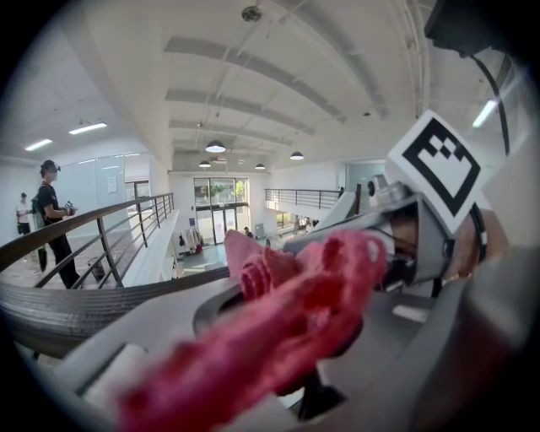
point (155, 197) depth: 2.46 m
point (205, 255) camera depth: 6.17 m
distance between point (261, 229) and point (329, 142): 6.64 m
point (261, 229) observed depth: 8.73 m
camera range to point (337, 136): 4.12 m
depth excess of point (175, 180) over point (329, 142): 0.99 m
